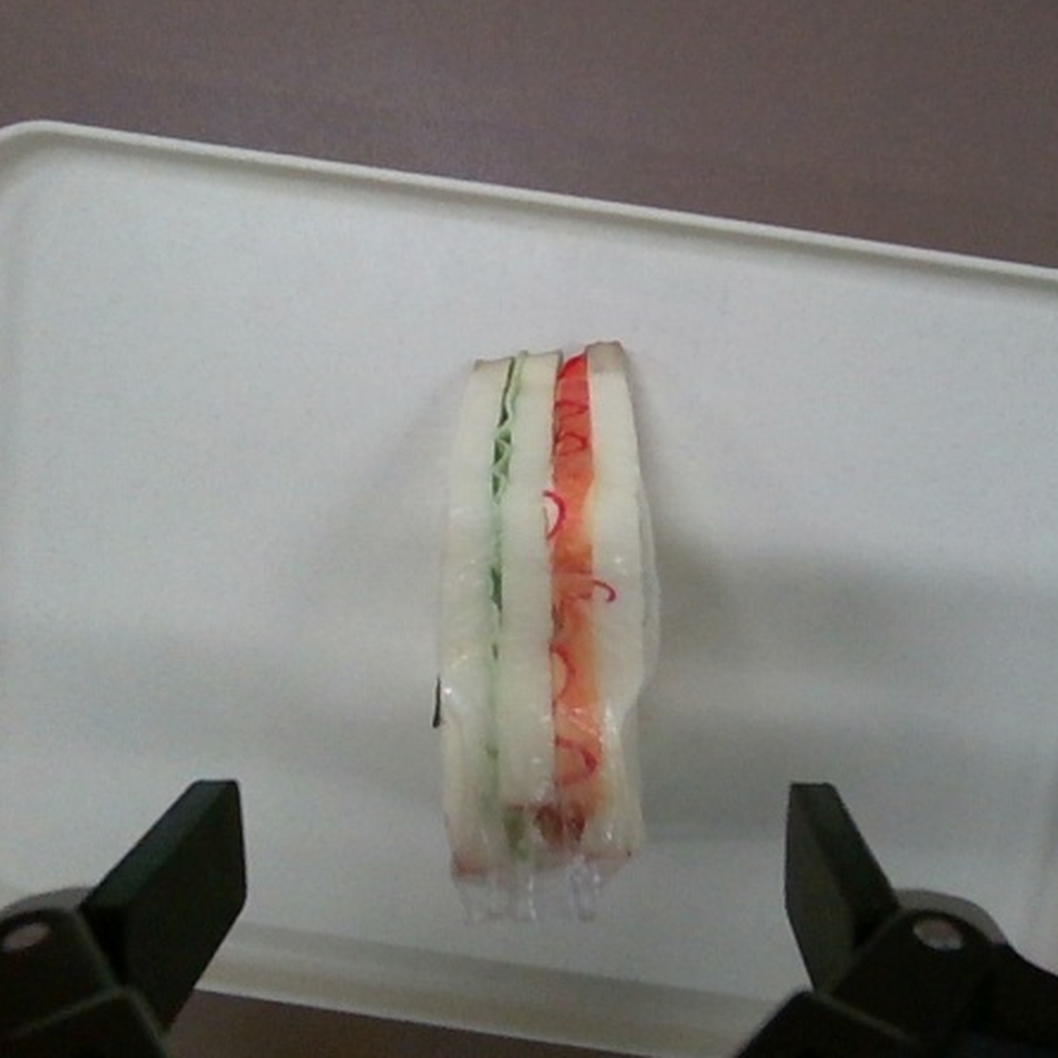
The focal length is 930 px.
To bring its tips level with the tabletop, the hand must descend 12.7 cm.
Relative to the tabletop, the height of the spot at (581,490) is 5.8 cm.
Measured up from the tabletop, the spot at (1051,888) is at 0.0 cm.
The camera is 28.2 cm above the tabletop.
